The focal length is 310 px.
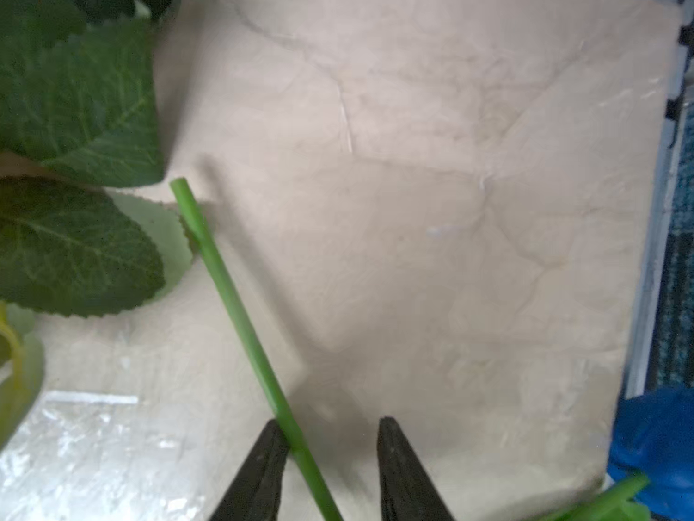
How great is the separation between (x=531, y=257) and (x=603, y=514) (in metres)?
0.084

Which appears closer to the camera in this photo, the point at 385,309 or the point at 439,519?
the point at 439,519

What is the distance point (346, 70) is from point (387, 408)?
0.334 feet

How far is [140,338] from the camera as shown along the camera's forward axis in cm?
8.9

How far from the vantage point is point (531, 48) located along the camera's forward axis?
110 mm

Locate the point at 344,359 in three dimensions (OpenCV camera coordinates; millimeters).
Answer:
(-1, 30, 100)

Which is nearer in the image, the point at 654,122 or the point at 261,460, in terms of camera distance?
the point at 261,460

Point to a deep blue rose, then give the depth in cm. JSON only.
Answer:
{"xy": [681, 455], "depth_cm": 10.4}

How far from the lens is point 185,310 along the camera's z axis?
0.091 meters

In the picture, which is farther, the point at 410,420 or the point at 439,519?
the point at 410,420

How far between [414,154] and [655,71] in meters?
0.098

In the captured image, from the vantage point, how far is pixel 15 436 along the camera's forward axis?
0.277 feet

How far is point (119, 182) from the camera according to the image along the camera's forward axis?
83 mm

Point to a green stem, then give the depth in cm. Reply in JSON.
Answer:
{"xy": [239, 315], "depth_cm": 8.8}

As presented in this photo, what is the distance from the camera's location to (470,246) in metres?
0.107

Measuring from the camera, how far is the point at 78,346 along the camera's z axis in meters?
0.087

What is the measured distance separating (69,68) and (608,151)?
160 mm

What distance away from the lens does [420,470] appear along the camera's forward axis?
0.074 meters

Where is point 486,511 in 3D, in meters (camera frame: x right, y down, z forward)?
(0.047, 0.080, 0.109)
